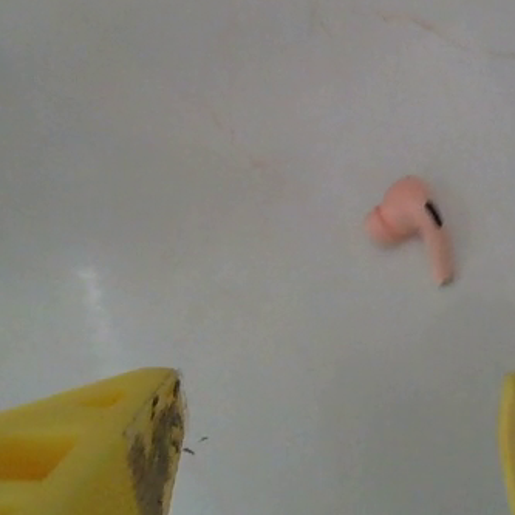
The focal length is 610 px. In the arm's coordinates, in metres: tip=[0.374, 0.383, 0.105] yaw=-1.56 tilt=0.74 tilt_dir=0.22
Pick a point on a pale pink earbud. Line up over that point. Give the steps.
Pale pink earbud: pixel (407, 212)
Spot straight below the gripper: (395, 371)
Offset right in the image ≈ 0.006 m
Offset up in the image ≈ 0.045 m
Image right, in the arm's axes = (cos(yaw), sin(yaw)) = (cos(-1.56), sin(-1.56)) = (0.011, -1.000)
Image up, in the arm's axes = (-sin(yaw), cos(yaw)) = (1.000, 0.011)
Move = offset right × image right + offset up × image up = 0.006 × (0.011, -1.000) + 0.045 × (1.000, 0.011) = (0.045, -0.006) m
Goal = tip + move = (0.374, 0.383) + (0.045, -0.006) = (0.419, 0.377) m
Length of the move = √(0.045² + (-0.006)²) = 0.045 m
Lined up before the move (within 0.02 m)? 0.045 ≥ 0.02, so no
